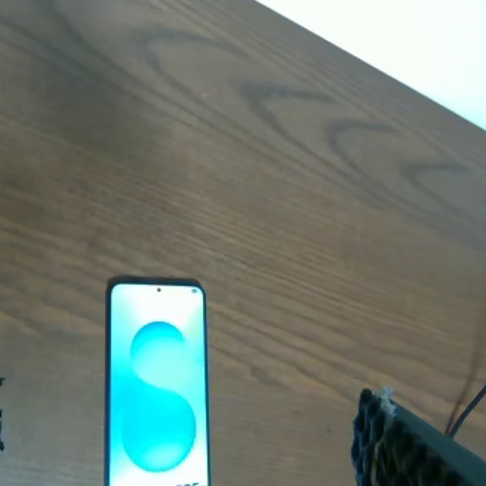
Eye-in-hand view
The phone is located 249 mm from the end effector's fingertips.
